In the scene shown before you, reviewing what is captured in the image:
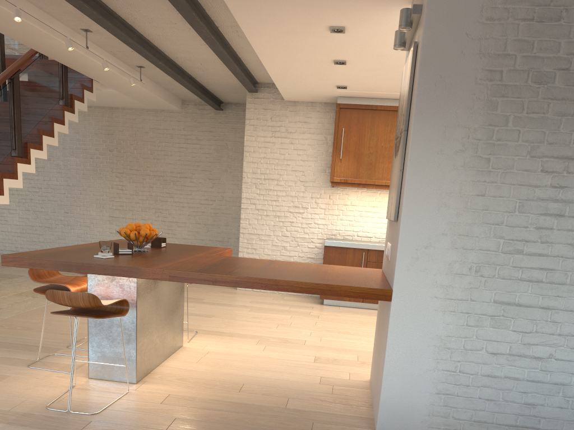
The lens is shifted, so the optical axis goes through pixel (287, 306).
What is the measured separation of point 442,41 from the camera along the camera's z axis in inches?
102

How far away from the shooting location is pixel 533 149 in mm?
2637

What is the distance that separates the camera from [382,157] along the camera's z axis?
6.57 m

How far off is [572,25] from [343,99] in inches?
168

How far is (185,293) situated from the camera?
709cm

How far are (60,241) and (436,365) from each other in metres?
8.59

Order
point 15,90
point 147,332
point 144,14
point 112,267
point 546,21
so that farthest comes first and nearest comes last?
point 15,90
point 144,14
point 147,332
point 112,267
point 546,21

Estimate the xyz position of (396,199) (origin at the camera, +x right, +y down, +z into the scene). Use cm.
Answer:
(66, -64, 293)

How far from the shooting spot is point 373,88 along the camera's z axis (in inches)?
234

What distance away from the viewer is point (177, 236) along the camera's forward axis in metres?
9.18

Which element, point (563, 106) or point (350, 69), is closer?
point (563, 106)

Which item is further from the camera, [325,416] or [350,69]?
[350,69]

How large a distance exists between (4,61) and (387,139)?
17.2 feet

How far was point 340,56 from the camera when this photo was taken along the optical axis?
476 centimetres

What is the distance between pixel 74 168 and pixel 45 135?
10.5 feet

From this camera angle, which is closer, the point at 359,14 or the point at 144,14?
the point at 359,14

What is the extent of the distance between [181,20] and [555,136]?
3.75 meters

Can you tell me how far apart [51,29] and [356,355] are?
14.6ft

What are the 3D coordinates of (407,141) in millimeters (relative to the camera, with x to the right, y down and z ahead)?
(697, -951, 2819)

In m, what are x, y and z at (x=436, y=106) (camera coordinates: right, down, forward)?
(0.81, -1.08, 2.66)

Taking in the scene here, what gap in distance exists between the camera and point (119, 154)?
9.02 metres

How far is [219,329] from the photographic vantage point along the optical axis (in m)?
5.25

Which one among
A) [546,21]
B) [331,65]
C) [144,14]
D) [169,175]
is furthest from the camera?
[169,175]
